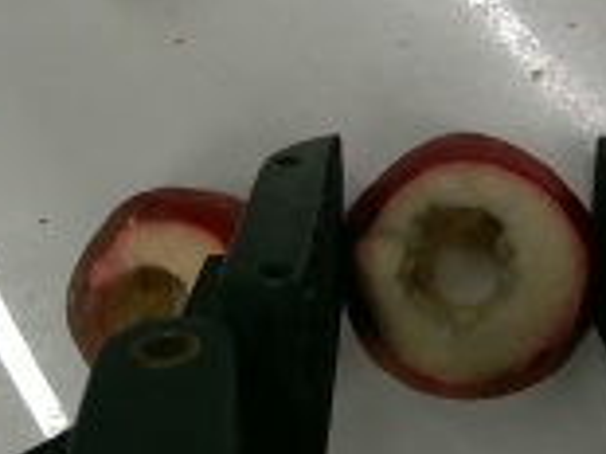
how far away is the surface at column 326, row 225 from the surface at column 451, row 5 -> As the crow flies, the surface at column 451, row 5 to the surface at column 326, row 225 is 1.8 inches.
Which is the far one, the surface at column 271, row 123 or the surface at column 326, row 225? -> Of the surface at column 271, row 123 and the surface at column 326, row 225, the one sitting further away is the surface at column 271, row 123.
Is the fruit at column 471, row 260 nearer the camera than the surface at column 557, row 416, or is it the reverse? -> The fruit at column 471, row 260 and the surface at column 557, row 416 differ in depth, and the closer of them is the fruit at column 471, row 260.
Range to the surface at column 494, row 99? -> Looking through the camera, the surface at column 494, row 99 is about 4.4 inches away.
